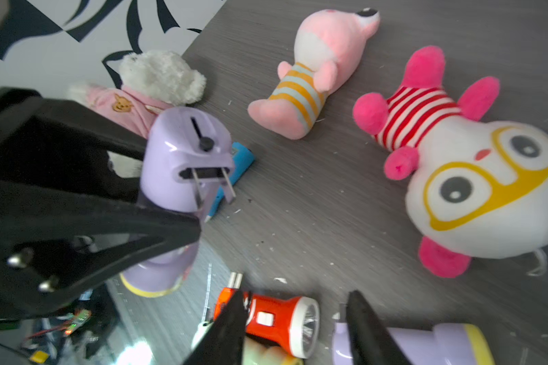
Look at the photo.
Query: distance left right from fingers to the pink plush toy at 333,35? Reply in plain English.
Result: 35 mm right, roughly.
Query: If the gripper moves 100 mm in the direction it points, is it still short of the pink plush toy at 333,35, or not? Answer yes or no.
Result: Yes
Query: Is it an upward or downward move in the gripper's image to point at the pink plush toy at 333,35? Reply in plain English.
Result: Head up to aim at the pink plush toy at 333,35.
